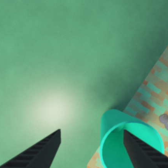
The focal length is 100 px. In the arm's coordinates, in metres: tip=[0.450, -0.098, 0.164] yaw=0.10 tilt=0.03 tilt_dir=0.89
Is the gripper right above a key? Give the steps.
Key: pixel (164, 120)
Where the gripper would land: (91, 111)
Offset right in the picture ~ 0.174 m
Offset up in the picture ~ -0.022 m
Picture right, in the arm's axes = (cos(yaw), sin(yaw)) = (cos(0.10), sin(0.10)) = (0.995, 0.100)
Picture up, in the arm's axes = (-sin(yaw), cos(yaw)) = (-0.100, 0.995)
Move = offset right * picture right + offset up * picture up = 0.174 * (0.995, 0.100) + (-0.022) * (-0.100, 0.995) = (0.175, -0.004) m
Goal = tip + move = (0.450, -0.098) + (0.175, -0.004) = (0.625, -0.102) m
Distance to move = sqrt(0.175**2 + (-0.004)**2) = 0.175 m
Lined up (within 0.02 m)? 0.175 >= 0.02, so no
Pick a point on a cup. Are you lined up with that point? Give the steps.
Cup: pixel (115, 146)
Where the gripper would land: (91, 111)
Offset right in the picture ~ 0.047 m
Offset up in the picture ~ -0.057 m
Picture right, in the arm's axes = (cos(yaw), sin(yaw)) = (cos(0.10), sin(0.10)) = (0.995, 0.100)
Picture up, in the arm's axes = (-sin(yaw), cos(yaw)) = (-0.100, 0.995)
Move = offset right * picture right + offset up * picture up = 0.047 * (0.995, 0.100) + (-0.057) * (-0.100, 0.995) = (0.052, -0.052) m
Goal = tip + move = (0.450, -0.098) + (0.052, -0.052) = (0.502, -0.150) m
Distance to move = sqrt(0.052**2 + (-0.052)**2) = 0.074 m
Lined up (within 0.02 m)? 0.074 >= 0.02, so no
